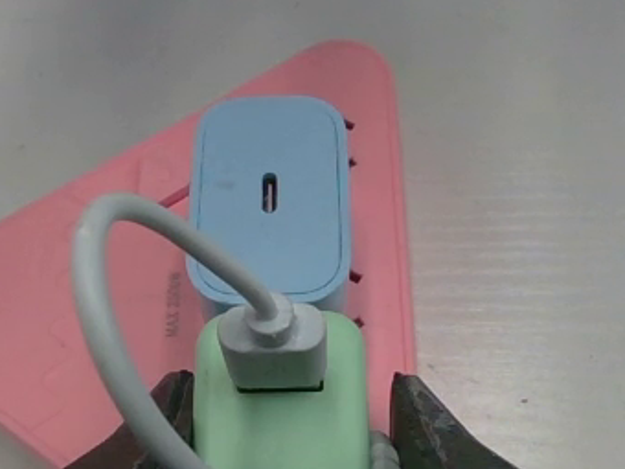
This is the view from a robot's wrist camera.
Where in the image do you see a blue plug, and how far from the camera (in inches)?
(267,197), 5.8 in
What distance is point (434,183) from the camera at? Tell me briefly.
9.3 in.
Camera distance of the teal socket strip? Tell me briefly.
I can't see the teal socket strip here.
